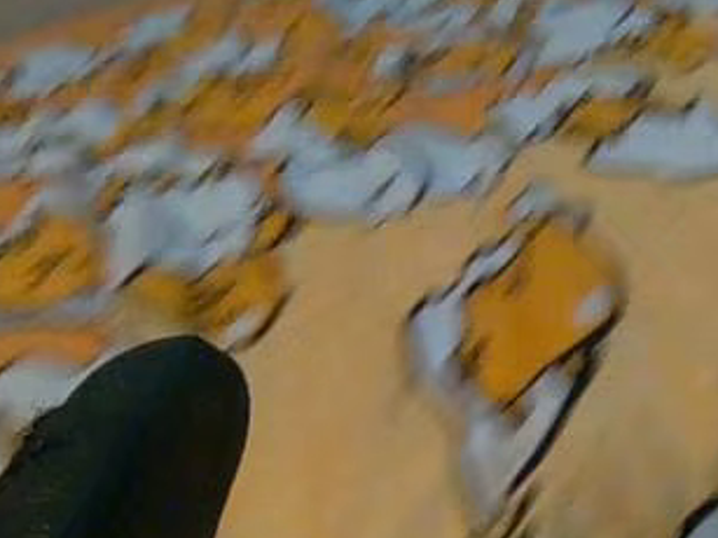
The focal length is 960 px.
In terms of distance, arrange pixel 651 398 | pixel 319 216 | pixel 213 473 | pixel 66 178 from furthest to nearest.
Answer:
1. pixel 66 178
2. pixel 319 216
3. pixel 651 398
4. pixel 213 473

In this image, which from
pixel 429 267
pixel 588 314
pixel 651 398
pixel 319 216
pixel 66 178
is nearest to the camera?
pixel 651 398

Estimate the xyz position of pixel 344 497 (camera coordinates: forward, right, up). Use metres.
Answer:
(0.419, -0.006, -0.100)

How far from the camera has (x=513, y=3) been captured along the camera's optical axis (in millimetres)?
1032

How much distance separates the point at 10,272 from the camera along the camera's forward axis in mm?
688

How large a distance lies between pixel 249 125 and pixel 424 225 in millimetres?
295

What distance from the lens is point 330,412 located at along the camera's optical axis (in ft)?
1.556

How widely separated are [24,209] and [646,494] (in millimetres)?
562

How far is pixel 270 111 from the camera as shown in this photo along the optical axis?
872 mm

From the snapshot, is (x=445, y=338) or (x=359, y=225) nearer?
(x=445, y=338)

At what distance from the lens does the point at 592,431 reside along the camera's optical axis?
1.302ft

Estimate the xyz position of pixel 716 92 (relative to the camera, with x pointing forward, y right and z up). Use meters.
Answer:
(0.712, 0.270, 0.133)

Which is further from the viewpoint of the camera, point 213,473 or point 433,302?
point 433,302

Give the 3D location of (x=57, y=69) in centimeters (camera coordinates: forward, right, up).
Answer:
(115.3, -33.8, 22.5)

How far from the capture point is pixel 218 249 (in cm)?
64.8

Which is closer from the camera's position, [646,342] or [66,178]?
[646,342]

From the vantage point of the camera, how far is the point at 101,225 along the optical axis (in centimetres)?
71.6

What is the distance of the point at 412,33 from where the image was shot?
3.305ft

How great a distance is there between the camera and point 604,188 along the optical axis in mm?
600

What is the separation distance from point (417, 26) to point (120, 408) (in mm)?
987

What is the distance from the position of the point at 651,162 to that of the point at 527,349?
0.723 feet

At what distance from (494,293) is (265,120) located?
39.1cm

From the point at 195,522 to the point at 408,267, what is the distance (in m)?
0.481
